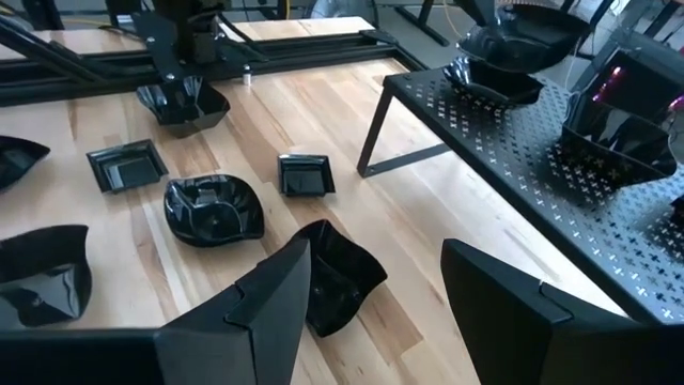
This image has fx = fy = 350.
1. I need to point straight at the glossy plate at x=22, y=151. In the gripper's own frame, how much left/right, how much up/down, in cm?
33.5 centimetres to the left / 2.6 centimetres down
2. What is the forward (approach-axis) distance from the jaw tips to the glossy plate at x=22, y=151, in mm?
237 millimetres
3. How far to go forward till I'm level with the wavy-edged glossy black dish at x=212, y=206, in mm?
227 millimetres
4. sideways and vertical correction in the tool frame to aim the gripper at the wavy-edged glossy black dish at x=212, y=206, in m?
0.149 metres to the left / 0.081 metres down
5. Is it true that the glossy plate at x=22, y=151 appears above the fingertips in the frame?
yes
